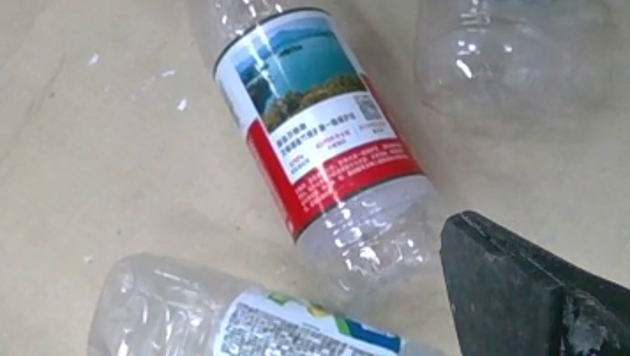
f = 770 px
Point [117, 108] is how far from the camera?
(A) 15 cm
(B) 43 cm
(C) 25 cm
B
Measure the straight-line distance from point [309, 185] to point [461, 318].
(A) 73 cm
(B) 17 cm
(C) 8 cm
(D) 35 cm
B
Along the viewing direction, how far away is point [309, 185]?
(A) 31 cm
(B) 59 cm
A
Give the 3D distance separating point [454, 196] and point [427, 333]. No need to be exact.
6 cm.
How far does point [221, 133] lie from the point of view of this shot?
(A) 40 cm
(B) 20 cm
A
does point [461, 318] exceed 6 cm in distance from the camera
(A) Yes
(B) No
A
Guess how far point [454, 196] is from the lens.
(A) 59 cm
(B) 35 cm
(C) 99 cm
B
Please report the distance between the lens and point [572, 166].
(A) 34 cm
(B) 76 cm
(C) 51 cm
A
